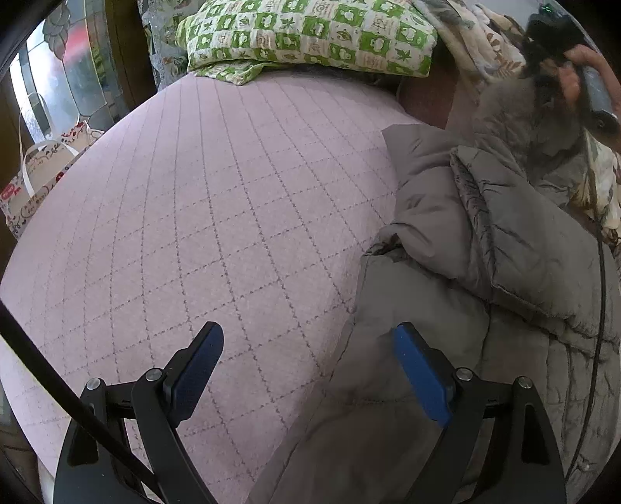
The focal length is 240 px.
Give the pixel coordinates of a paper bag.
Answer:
(42, 170)

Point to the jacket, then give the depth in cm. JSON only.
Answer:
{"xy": [484, 240], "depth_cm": 12.1}

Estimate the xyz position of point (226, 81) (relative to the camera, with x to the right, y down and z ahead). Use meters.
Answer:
(-0.158, -0.342, 0.346)

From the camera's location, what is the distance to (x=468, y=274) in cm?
12.3

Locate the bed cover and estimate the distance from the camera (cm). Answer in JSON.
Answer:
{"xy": [217, 216], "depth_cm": 19.0}

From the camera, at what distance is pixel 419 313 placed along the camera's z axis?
125 millimetres

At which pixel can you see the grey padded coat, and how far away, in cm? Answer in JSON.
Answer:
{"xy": [484, 271], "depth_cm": 11.9}

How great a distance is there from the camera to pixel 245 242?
179mm

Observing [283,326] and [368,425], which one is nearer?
[368,425]

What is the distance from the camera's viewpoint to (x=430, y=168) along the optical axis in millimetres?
166

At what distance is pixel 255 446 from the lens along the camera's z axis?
10.7 cm

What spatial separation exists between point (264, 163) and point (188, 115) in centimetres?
19.7

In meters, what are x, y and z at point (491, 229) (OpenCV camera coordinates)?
(0.113, -0.019, 0.116)

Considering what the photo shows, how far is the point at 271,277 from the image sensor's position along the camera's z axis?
166 millimetres

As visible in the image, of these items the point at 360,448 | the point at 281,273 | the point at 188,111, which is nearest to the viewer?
the point at 360,448

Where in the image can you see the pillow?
(310, 35)

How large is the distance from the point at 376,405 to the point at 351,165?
0.224 metres

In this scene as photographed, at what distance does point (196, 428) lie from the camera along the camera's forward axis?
0.107m

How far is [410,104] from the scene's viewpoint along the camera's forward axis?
370mm

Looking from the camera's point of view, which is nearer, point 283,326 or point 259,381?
point 259,381

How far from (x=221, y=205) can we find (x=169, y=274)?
0.249ft

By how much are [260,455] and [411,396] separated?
93 mm
